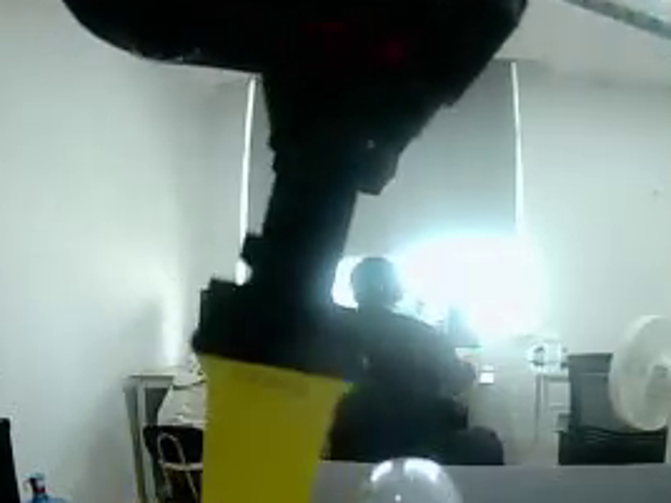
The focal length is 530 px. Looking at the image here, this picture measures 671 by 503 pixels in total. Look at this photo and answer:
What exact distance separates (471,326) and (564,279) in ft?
1.860

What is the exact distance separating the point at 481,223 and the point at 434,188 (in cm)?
32.2

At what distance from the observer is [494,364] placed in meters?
2.435

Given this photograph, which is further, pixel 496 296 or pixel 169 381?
pixel 496 296

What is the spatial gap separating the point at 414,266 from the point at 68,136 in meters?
1.886

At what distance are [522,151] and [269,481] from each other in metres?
2.934

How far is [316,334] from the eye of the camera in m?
0.087

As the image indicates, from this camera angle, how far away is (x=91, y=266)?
90.66 inches

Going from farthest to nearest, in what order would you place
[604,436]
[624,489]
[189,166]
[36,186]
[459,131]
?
[189,166], [459,131], [36,186], [604,436], [624,489]

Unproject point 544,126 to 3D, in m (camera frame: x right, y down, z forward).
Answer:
(1.128, -0.757, 2.763)

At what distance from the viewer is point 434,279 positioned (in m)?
2.778

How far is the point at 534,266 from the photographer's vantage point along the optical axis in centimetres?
266.3

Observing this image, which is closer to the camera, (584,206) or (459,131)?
(584,206)

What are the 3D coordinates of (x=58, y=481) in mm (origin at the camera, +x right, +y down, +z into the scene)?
(-1238, 893, 1901)

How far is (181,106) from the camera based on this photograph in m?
3.037

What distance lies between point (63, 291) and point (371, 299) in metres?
1.360

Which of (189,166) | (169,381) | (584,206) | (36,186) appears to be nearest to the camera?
(36,186)

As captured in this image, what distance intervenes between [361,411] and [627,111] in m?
2.295

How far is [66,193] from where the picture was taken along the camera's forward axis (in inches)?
85.92

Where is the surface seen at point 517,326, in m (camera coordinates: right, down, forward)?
(0.950, 0.374, 2.633)

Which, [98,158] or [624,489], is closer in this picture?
[624,489]

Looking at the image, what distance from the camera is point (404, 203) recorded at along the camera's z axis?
9.433ft

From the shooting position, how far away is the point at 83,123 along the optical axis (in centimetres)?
229.9
